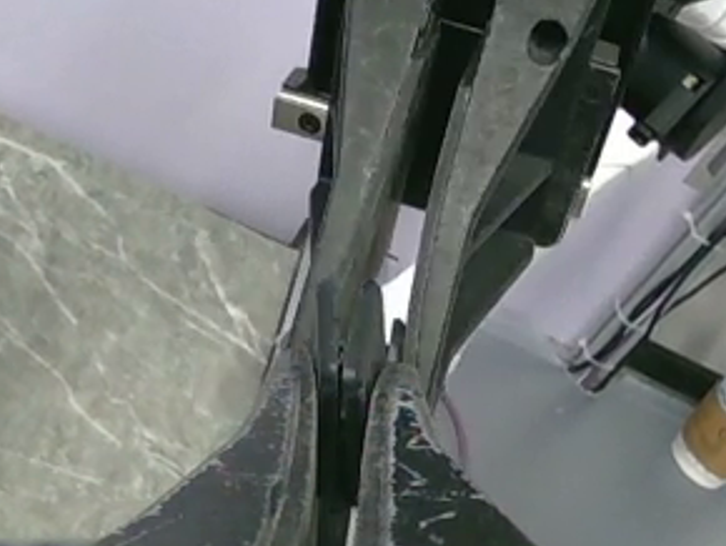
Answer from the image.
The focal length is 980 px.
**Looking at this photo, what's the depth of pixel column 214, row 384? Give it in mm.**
Pixel column 214, row 384 sits about 715 mm away.

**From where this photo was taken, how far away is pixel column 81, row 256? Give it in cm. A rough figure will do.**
Estimated at 75 cm.

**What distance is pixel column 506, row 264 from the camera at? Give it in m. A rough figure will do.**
Pixel column 506, row 264 sits about 0.22 m away.

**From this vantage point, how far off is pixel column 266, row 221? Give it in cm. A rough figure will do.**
Close to 90 cm.

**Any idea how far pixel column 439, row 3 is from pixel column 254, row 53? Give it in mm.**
Just about 643 mm.

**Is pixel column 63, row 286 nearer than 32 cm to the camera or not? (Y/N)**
N

